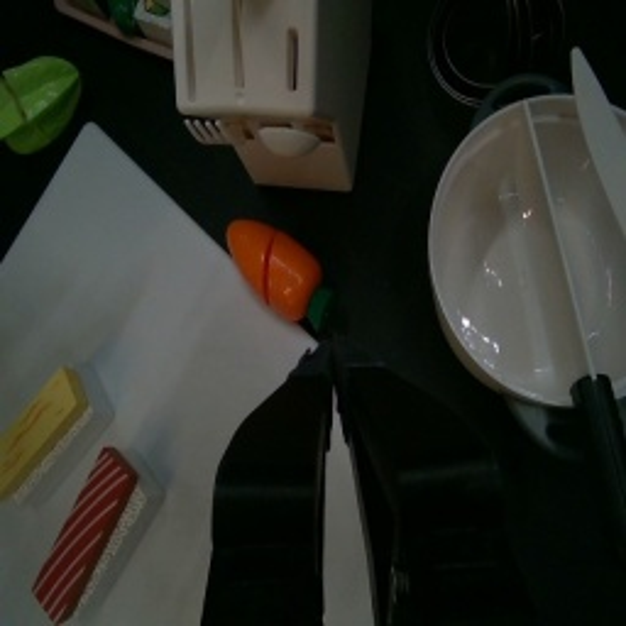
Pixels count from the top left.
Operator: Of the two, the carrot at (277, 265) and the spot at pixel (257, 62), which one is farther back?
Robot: the carrot at (277, 265)
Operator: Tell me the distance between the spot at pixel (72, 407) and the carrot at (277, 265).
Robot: 15.3 cm
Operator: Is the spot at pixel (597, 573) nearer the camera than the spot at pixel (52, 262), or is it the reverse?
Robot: the spot at pixel (597, 573)
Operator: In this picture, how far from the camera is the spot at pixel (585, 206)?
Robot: 20.9 cm
